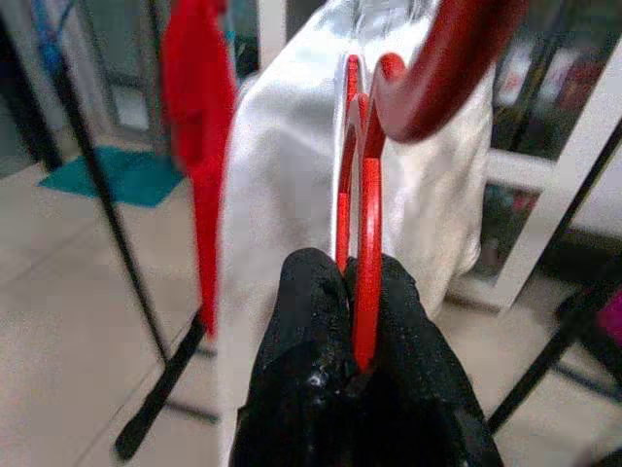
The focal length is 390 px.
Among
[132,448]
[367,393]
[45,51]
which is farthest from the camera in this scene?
[132,448]

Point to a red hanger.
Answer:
[368,233]

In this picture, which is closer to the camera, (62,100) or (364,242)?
(364,242)

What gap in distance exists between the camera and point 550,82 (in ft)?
2.52

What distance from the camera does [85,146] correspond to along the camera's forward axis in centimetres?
56.2

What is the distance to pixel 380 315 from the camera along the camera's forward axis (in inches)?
2.73

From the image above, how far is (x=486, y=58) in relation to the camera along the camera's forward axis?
47mm

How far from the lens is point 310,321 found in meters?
0.06

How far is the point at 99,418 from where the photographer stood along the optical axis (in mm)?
846

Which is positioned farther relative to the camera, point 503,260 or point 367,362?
point 503,260

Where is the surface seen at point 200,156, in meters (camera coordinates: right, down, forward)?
(-0.121, -0.080, 0.434)

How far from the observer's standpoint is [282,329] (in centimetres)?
6.5

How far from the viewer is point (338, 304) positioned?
70 mm

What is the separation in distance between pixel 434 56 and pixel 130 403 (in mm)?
1010

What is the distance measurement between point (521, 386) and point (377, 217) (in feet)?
2.07

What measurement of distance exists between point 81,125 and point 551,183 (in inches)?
34.77

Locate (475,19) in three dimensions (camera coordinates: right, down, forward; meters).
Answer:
(0.019, -0.024, 0.045)
